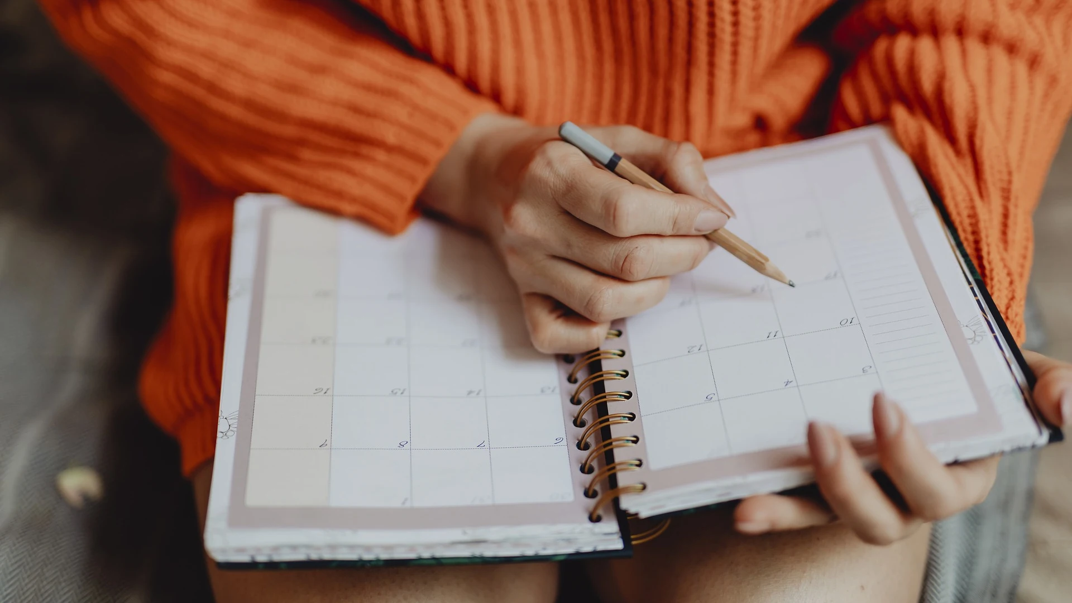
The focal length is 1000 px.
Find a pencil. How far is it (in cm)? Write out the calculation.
Position in the image: (649, 181)
Endpoints: (561, 125), (794, 285)
Size in the image = sqrt((794 - 561)**2 + (285 - 125)**2) = 283 px
Physical size ~ 11.4 cm
Distance from the camera = focal length * physical size / size in the image = 1000 * 11.4 / 283 = 40.3 cm
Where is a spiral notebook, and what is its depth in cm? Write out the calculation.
Position in the image: (616, 423)
Endpoints: (218, 436), (990, 307)
Size in the image = sqrt((990 - 218)**2 + (436 - 307)**2) = 783 px
Physical size ~ 31.4 cm
Distance from the camera = focal length * physical size / size in the image = 1000 * 31.4 / 783 = 40.1 cm
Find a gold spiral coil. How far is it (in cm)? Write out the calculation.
Position in the image: (601, 425)
Endpoints: (592, 352), (635, 543)
Size in the image = sqrt((635 - 592)**2 + (543 - 352)**2) = 196 px
Physical size ~ 7.8 cm
Distance from the camera = focal length * physical size / size in the image = 1000 * 7.8 / 196 = 39.8 cm
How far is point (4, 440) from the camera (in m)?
0.49
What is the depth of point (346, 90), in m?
0.46
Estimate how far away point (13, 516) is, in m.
0.47
